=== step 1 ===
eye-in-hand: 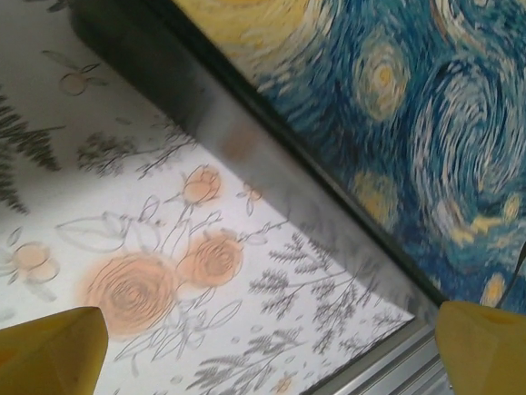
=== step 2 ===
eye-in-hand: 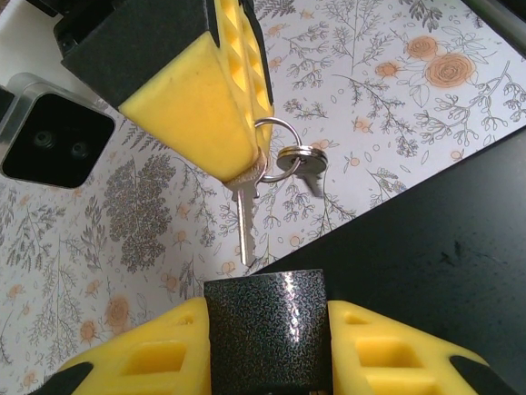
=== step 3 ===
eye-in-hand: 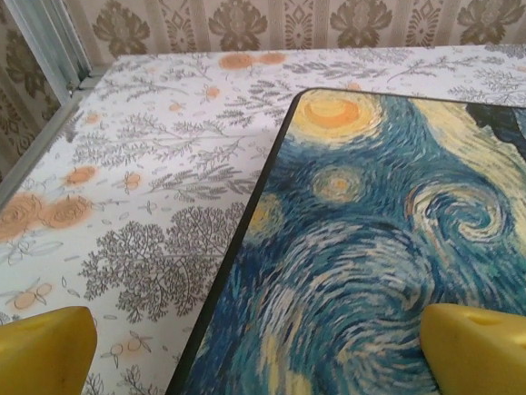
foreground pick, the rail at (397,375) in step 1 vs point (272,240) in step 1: Point (272,240) in step 1.
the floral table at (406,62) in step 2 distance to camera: 34.1 centimeters.
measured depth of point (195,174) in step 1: 16.1 centimeters.
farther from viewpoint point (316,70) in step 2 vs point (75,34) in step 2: Point (316,70) in step 2.
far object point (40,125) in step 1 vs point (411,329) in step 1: Point (411,329) in step 1.
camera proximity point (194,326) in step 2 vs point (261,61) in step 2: Point (194,326) in step 2.
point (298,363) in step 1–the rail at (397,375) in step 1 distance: 11.2 centimeters.
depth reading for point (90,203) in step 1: 14.1 centimeters.
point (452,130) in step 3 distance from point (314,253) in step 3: 9.2 centimeters.
